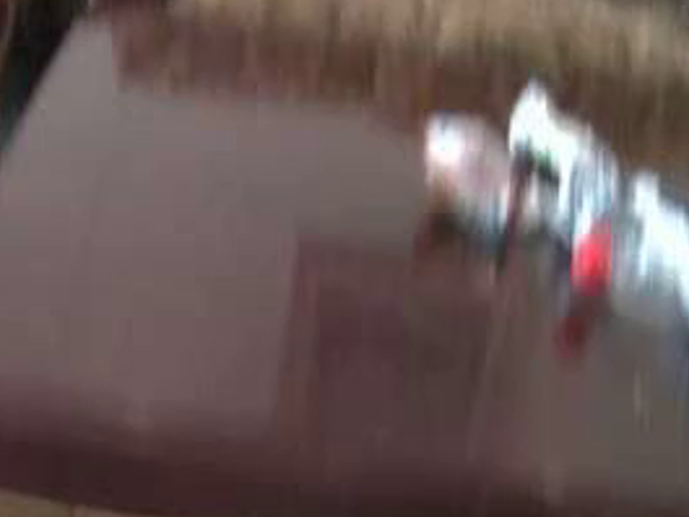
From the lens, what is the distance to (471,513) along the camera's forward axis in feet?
1.730

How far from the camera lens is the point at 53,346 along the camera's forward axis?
52.3cm

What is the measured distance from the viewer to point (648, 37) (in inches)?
70.34

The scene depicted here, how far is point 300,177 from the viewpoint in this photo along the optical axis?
79.9cm

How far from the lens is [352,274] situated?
67.2 centimetres

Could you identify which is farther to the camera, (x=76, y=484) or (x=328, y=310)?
(x=328, y=310)

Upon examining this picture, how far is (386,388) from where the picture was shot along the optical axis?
56.9cm

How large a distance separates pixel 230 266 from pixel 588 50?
1.205m

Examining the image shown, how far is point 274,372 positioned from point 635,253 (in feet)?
1.144

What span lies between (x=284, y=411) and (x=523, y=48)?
1.259 metres

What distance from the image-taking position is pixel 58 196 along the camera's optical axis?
0.672 metres

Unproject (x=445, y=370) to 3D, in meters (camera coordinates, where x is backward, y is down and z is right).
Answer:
(-0.599, 0.057, 0.065)

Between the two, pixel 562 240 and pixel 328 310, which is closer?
pixel 328 310

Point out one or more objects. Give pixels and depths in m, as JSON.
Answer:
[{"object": "table", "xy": [180, 300], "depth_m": 0.597}]

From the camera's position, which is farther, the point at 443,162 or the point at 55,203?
the point at 443,162

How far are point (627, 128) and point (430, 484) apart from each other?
0.680 metres

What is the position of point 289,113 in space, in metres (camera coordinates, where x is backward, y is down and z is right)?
(-0.926, -0.119, -0.064)

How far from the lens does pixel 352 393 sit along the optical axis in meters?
0.559
